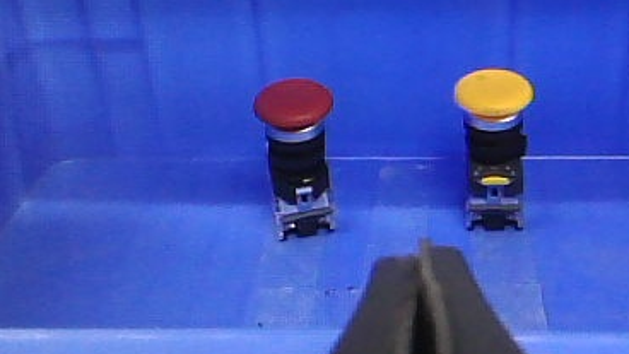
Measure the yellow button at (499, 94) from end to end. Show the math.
Actual size ≈ 3.8 cm
Edge pixels: (455, 94), (534, 94)
Apparent size = 534 - 455 = 79 px
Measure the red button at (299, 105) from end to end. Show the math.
Actual size ≈ 3.7 cm
Edge pixels: (255, 105), (332, 105)
Apparent size = 332 - 255 = 77 px
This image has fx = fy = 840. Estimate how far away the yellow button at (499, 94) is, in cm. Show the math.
Depth = focal length · actual size / apparent size = 840 · 3.8 / 79 = 40.4 cm
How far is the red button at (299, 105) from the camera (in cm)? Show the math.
Depth = focal length · actual size / apparent size = 840 · 3.7 / 77 = 40.4 cm
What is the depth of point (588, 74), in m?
0.46
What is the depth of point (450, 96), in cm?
47.4
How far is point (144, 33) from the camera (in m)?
0.46
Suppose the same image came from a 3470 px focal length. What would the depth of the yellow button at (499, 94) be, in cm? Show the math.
Depth = focal length · actual size / apparent size = 3470 · 3.8 / 79 = 166.9 cm
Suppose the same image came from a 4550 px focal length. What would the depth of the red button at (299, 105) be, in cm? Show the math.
Depth = focal length · actual size / apparent size = 4550 · 3.7 / 77 = 218.6 cm
